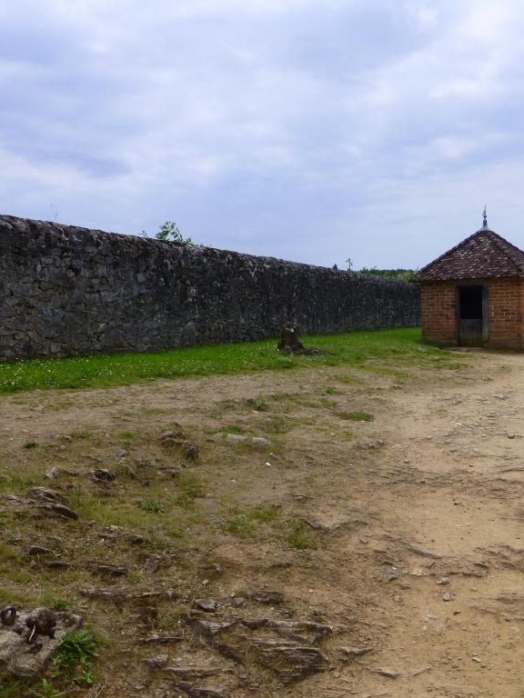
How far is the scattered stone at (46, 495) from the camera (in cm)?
443.8
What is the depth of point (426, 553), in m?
4.551
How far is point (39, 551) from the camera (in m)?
3.664
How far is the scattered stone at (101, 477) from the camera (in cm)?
508.2
